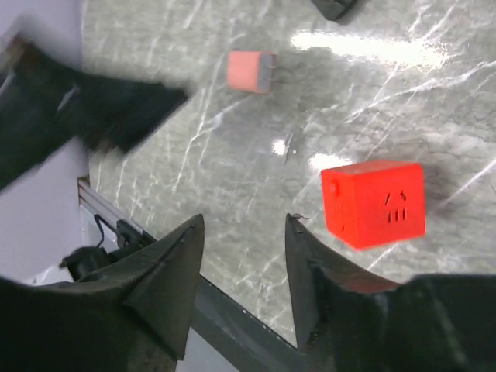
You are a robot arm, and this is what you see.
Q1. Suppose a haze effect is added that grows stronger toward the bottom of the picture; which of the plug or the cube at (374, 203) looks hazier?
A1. The cube.

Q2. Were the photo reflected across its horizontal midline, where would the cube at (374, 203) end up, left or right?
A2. Right.

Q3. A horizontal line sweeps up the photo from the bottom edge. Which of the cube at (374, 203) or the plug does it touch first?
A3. The cube.

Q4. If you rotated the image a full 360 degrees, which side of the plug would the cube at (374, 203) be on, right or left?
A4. Right.

